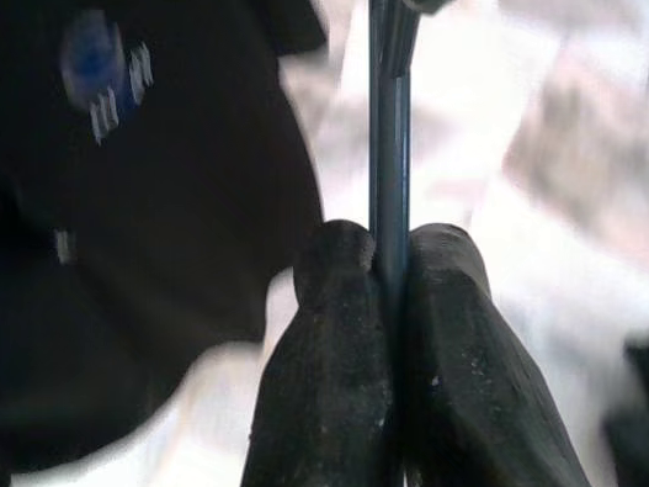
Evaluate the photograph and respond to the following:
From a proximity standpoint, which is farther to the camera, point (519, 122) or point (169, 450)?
point (519, 122)

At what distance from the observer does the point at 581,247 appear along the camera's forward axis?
2.505 ft

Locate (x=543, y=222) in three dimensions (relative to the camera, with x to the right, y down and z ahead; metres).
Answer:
(0.353, -0.033, 0.784)

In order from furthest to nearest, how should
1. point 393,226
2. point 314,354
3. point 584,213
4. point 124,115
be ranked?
point 584,213
point 124,115
point 393,226
point 314,354

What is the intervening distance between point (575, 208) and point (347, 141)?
39.7 centimetres

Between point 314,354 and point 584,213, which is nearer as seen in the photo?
point 314,354

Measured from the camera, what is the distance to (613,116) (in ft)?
2.805

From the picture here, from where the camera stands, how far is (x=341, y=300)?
2.72 inches

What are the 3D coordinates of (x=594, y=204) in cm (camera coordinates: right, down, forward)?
(44.1, -6.4, 79.2)

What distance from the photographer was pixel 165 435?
690 millimetres

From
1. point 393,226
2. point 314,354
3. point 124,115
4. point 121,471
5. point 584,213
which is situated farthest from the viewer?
point 584,213

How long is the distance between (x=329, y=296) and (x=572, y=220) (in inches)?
32.20

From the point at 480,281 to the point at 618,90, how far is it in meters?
0.993

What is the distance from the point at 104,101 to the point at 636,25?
1064mm

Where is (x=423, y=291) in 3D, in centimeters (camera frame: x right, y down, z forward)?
(1.5, 0.7, 7.3)

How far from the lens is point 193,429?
69.2cm

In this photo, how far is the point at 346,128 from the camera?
2.917 feet

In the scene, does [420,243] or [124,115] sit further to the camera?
[124,115]

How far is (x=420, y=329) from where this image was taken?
0.217 feet

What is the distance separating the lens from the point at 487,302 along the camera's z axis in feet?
0.226

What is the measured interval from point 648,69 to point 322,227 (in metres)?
1.048

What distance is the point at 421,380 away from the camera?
0.200ft

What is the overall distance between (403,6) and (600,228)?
0.829 meters
